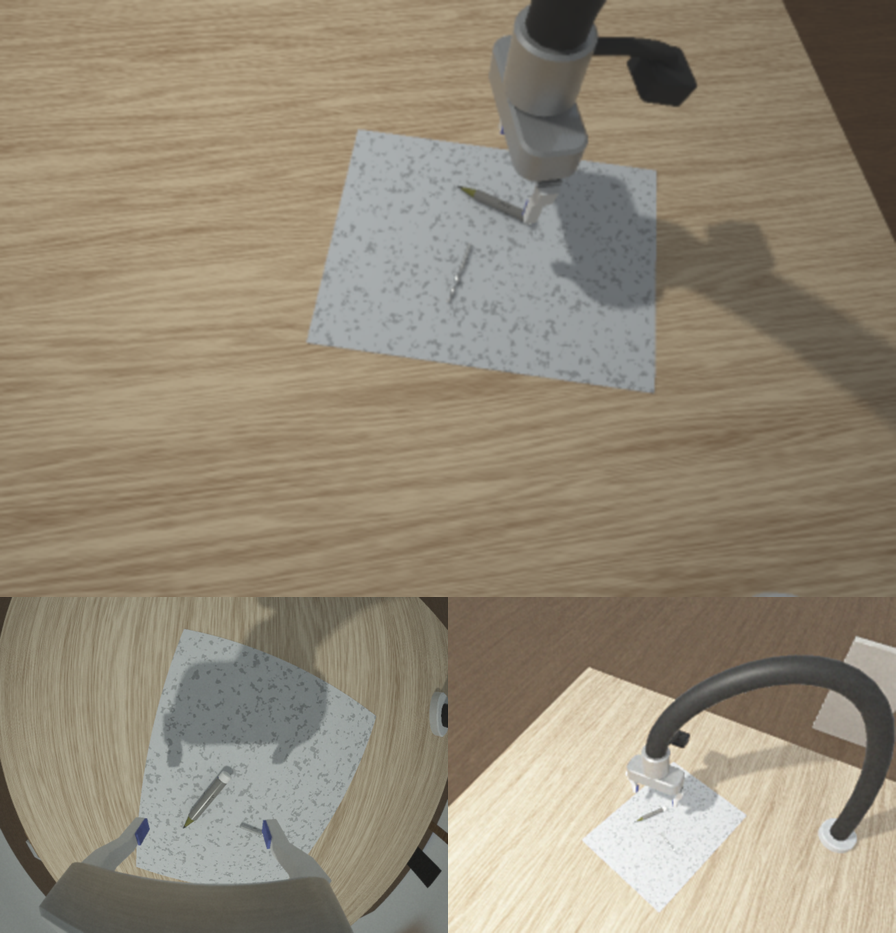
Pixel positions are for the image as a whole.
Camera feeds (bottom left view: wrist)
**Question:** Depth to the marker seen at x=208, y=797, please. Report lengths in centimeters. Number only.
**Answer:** 19.4

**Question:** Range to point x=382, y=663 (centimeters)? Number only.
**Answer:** 15.7

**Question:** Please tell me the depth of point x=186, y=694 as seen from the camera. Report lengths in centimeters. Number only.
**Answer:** 17.1

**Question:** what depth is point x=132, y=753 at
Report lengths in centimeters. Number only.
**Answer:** 18.9

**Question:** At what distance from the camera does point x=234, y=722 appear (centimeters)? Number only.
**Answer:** 18.2

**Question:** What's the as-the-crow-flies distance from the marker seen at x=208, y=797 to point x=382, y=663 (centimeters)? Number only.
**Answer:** 29.6

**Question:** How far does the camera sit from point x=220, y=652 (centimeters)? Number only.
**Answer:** 15.8

